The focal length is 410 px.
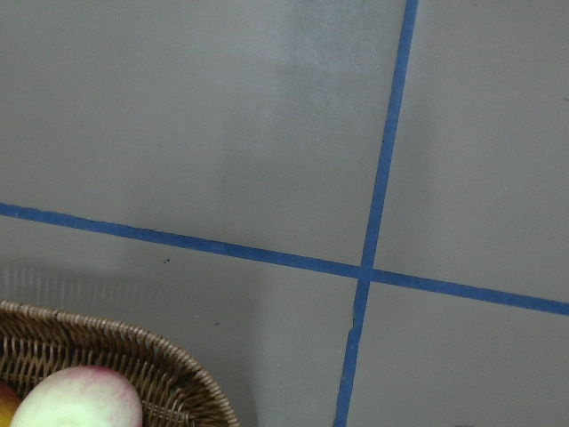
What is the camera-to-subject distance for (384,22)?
342mm

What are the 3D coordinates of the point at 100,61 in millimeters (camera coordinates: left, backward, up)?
(154, -341, 125)

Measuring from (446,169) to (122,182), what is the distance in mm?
265

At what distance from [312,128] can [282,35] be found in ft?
0.27

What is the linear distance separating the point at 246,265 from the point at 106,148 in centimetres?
15.0

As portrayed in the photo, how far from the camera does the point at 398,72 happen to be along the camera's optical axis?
0.34 metres

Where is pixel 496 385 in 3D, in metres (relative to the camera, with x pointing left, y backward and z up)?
(-0.168, -0.326, -0.138)

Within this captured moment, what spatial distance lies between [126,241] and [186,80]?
0.462 ft

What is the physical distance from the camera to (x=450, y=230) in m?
0.33

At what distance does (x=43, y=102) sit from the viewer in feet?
1.11

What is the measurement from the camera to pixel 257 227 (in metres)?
0.33

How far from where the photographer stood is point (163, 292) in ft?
1.08

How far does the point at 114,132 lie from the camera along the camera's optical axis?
338 millimetres

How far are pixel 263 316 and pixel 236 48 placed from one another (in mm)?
221

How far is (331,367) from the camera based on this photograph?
0.33m

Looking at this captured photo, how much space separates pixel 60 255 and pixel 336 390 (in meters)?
0.25

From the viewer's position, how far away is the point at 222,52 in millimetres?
341

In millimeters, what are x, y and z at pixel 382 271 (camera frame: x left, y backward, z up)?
(-78, -331, -48)

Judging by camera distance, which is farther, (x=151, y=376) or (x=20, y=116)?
(x=20, y=116)

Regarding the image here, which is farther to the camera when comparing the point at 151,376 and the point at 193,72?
the point at 193,72
